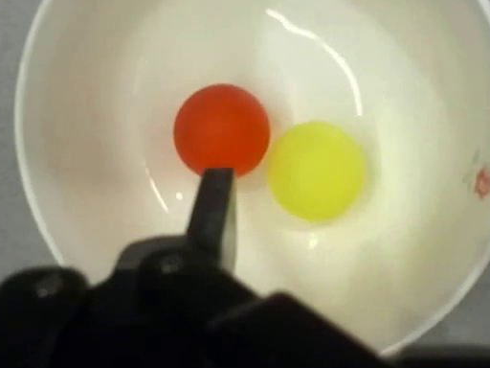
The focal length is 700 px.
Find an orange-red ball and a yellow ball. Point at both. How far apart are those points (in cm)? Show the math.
Orange-red ball: pixel (221, 126), depth ~ 27.7 cm
Yellow ball: pixel (315, 162), depth ~ 29.5 cm
Gap in the image plane ~ 4.1 cm
Depth gap = 29.5 - 27.7 = 1.8 cm
Distance = sqrt(gap in the image plane**2 + depth gap**2) = sqrt(4.1**2 + 1.8**2) = 4.5 cm
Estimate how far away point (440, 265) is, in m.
0.249
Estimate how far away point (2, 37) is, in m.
0.333
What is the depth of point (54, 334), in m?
0.098
